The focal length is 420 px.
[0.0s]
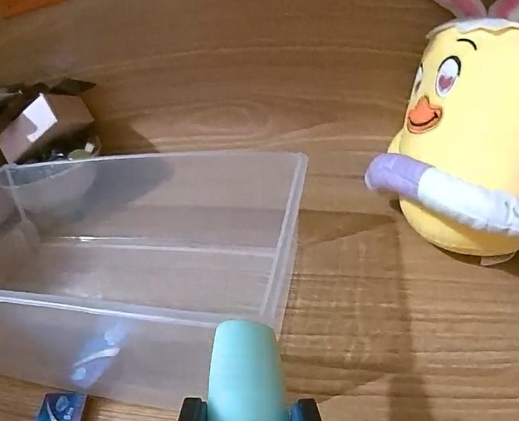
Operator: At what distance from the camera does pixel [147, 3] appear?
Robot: approx. 0.356 m
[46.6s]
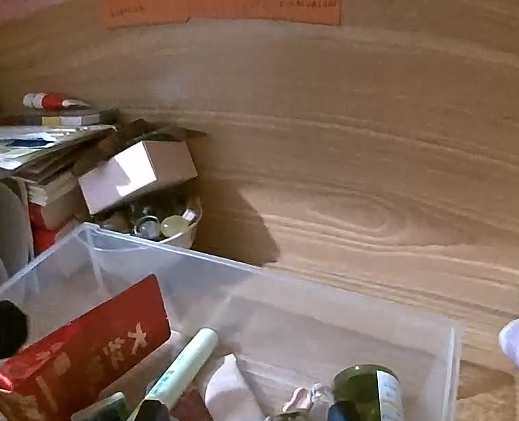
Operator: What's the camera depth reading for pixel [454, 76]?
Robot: approx. 0.268 m
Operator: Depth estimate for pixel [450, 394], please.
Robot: approx. 0.163 m
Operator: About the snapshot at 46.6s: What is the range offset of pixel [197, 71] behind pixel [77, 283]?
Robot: approx. 0.058 m
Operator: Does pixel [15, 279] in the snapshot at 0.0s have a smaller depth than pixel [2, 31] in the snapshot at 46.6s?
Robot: yes
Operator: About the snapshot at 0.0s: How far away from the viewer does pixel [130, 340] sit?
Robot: approx. 0.162 m
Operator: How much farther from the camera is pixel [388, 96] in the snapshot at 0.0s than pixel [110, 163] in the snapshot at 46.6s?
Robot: 0.056 m
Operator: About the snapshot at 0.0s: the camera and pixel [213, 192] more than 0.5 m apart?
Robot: no
